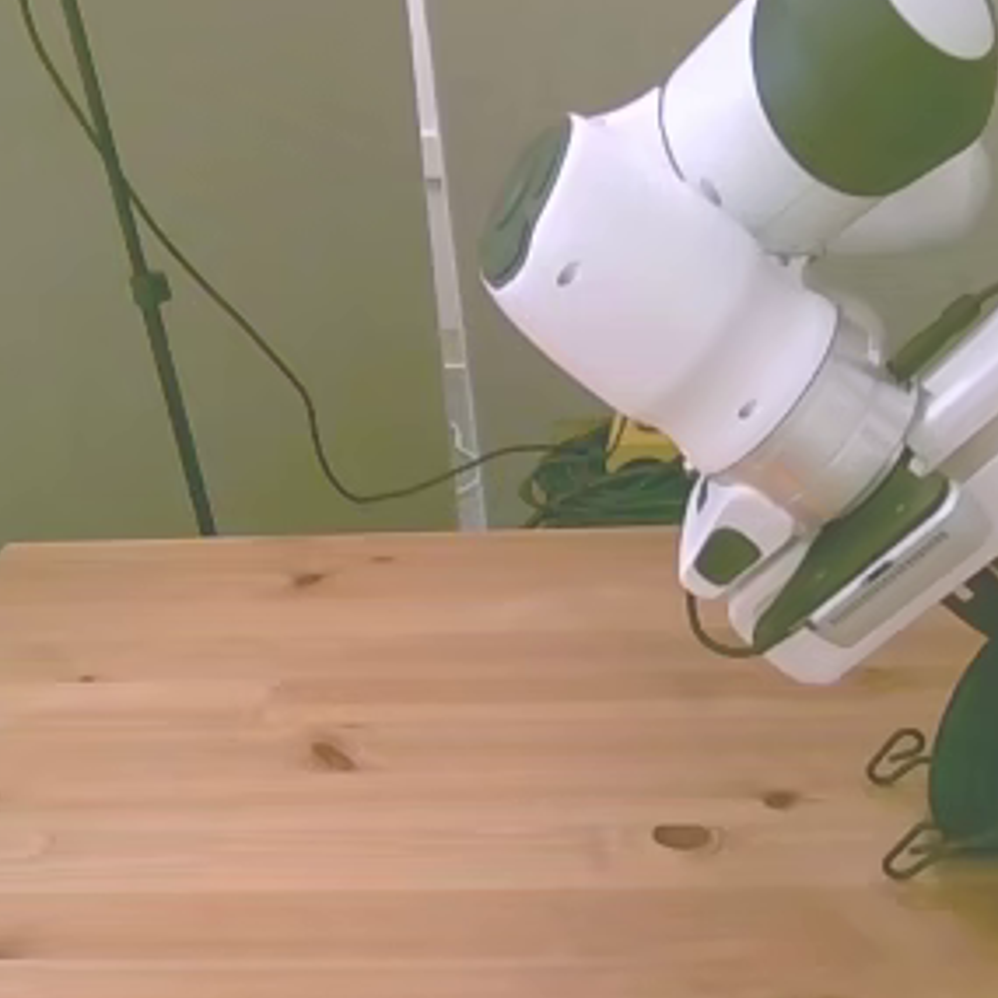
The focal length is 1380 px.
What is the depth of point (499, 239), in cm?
52.1
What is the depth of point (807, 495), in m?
0.551
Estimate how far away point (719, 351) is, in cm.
52.1
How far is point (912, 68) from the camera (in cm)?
48.3
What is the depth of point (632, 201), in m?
0.506
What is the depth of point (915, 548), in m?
0.592
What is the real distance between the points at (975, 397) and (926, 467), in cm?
3.8
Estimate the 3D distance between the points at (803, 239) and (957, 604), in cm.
17.4
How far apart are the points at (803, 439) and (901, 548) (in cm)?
8.4
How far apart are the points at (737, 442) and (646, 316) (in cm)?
6.3
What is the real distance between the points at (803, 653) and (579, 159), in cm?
24.5
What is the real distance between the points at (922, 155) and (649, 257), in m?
0.106
